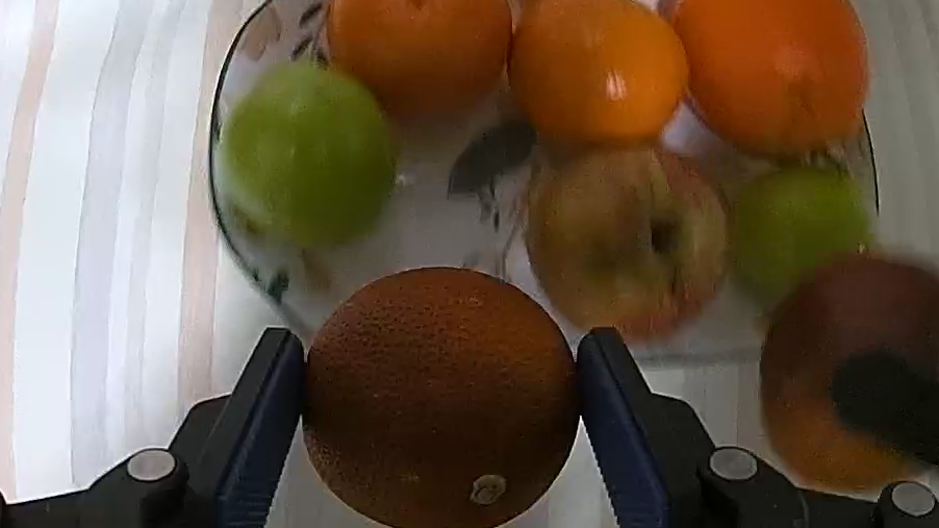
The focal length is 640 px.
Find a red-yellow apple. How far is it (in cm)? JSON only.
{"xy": [626, 237], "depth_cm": 17.5}
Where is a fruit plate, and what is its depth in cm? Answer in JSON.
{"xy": [265, 269], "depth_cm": 20.1}
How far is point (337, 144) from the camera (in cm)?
18.1
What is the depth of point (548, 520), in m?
0.22
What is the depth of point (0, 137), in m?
0.22
